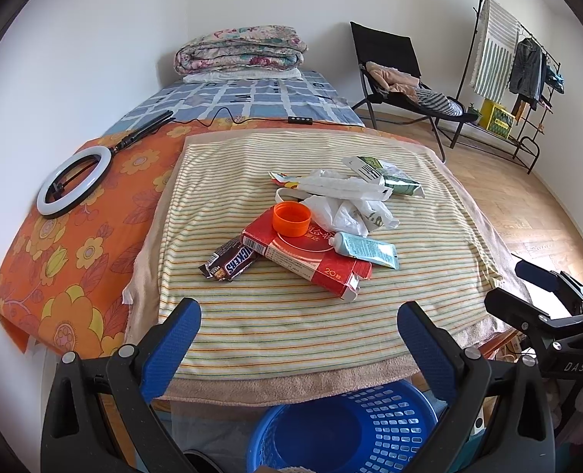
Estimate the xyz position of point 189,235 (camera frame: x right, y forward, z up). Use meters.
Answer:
(-0.140, 0.304, 0.001)

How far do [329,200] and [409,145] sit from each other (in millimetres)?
430

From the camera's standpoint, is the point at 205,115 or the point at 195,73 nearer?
the point at 205,115

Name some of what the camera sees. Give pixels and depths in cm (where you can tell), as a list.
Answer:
- tube (367, 250): 28.1 cm
- laundry basket (345, 441)
- carton box (307, 257): 26.6 cm
- candy bar wrapper (230, 263): 27.5 cm
- striped towel (295, 322): 24.5 cm
- cap (291, 219)

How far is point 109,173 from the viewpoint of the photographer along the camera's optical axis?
0.42 m

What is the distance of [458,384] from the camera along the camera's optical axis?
5.3cm

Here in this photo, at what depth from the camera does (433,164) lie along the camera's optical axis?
52.5 centimetres

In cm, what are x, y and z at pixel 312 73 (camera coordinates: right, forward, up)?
(13.7, 134.1, 111.3)

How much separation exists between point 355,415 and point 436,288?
1.078ft

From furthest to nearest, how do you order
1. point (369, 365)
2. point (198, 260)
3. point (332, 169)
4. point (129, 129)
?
1. point (129, 129)
2. point (332, 169)
3. point (198, 260)
4. point (369, 365)

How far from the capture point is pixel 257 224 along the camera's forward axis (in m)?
0.29

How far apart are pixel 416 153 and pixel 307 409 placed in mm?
678

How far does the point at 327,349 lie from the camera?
0.23m

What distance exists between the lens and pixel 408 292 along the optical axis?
0.28 m

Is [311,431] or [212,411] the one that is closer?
[212,411]

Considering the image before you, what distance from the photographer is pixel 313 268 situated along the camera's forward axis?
0.26m

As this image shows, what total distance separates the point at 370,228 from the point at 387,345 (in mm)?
158

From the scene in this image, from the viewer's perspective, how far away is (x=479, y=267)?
0.31 m
